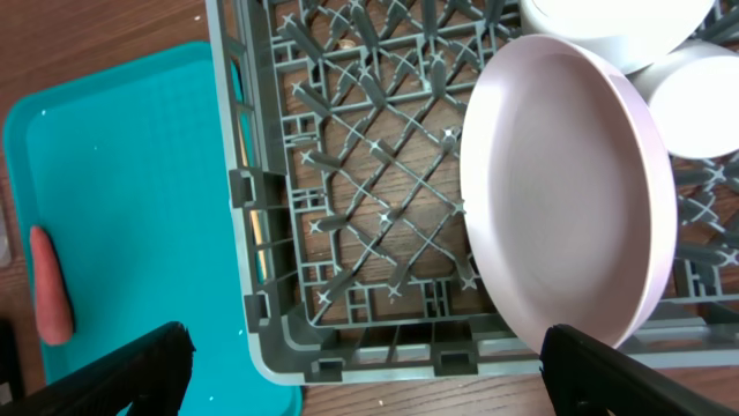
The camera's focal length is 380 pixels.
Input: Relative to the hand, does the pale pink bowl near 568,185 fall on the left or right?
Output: right
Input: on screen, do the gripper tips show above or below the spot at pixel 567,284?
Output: below
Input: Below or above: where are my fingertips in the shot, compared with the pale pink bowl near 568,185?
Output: below
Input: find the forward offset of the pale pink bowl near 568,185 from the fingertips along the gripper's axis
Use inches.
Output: 5.2
